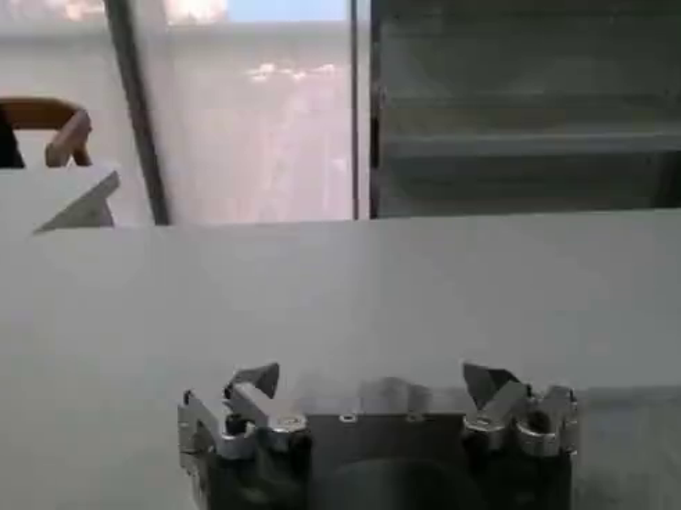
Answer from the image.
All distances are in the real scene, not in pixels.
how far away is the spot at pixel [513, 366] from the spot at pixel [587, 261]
Around 15.0 centimetres.
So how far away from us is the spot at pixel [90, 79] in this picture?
147.2 centimetres.
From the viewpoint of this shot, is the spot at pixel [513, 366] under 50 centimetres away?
Yes
